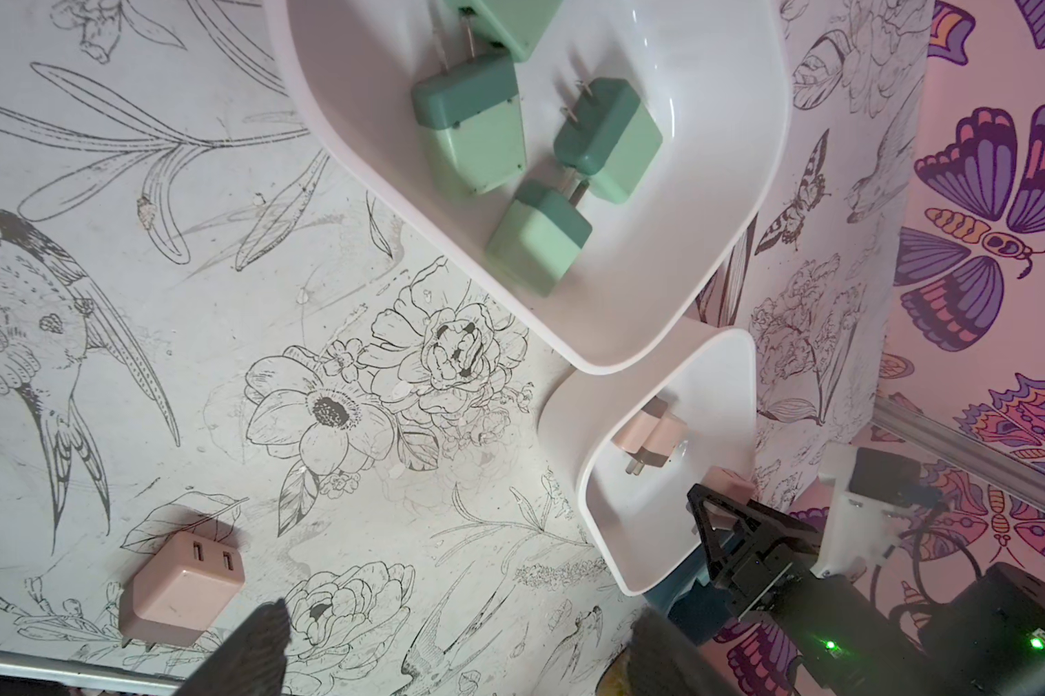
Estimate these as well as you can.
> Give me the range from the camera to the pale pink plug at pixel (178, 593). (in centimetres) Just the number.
23.1
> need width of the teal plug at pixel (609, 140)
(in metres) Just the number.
0.052
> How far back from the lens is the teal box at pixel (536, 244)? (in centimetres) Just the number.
24.1
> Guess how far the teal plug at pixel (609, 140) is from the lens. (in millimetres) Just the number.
233
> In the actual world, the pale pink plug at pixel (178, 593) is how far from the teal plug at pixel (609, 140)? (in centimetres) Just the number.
30.3
